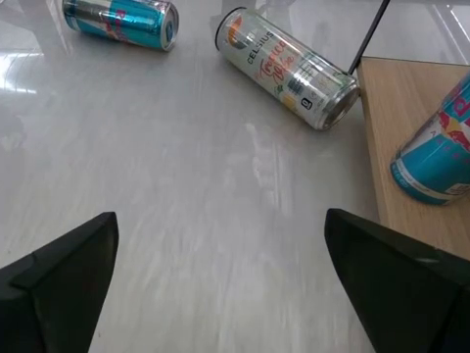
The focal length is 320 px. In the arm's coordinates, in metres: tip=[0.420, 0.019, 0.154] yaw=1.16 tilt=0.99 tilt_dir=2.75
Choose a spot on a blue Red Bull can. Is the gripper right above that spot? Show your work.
Blue Red Bull can: at (449, 160)
Spot straight below the gripper: (209, 322)
Error right in the picture ≈ 0.148 m
Error up in the picture ≈ 0.072 m
Picture right, in the arm's axes = (cos(yaw), sin(yaw)) = (cos(1.16), sin(1.16)) = (0.399, 0.917)
Picture up, in the arm's axes = (-sin(yaw), cos(yaw)) = (-0.917, 0.399)
Move = error right × picture right + error up × picture up = 0.148 × (0.399, 0.917) + 0.072 × (-0.917, 0.399) = (-0.007, 0.164) m
New position = tip + move = (0.420, 0.019) + (-0.007, 0.164) = (0.413, 0.183) m
Length of the move = √((-0.007)² + 0.164²) = 0.164 m
Lined up (within 0.02 m)? 0.164 ≥ 0.02, so no
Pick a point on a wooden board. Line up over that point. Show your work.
Wooden board: at (405, 86)
Spot straight below the gripper: (209, 322)
Error right in the picture ≈ 0.188 m
Error up in the picture ≈ 0.190 m
Picture right, in the arm's axes = (cos(yaw), sin(yaw)) = (cos(1.16), sin(1.16)) = (0.399, 0.917)
Picture up, in the arm's axes = (-sin(yaw), cos(yaw)) = (-0.917, 0.399)
Move = error right × picture right + error up × picture up = 0.188 × (0.399, 0.917) + 0.190 × (-0.917, 0.399) = (-0.099, 0.248) m
New position = tip + move = (0.420, 0.019) + (-0.099, 0.248) = (0.321, 0.267) m
Length of the move = √((-0.099)² + 0.248²) = 0.267 m
Lined up before moving (within 0.02 m)? 0.267 ≥ 0.02, so no
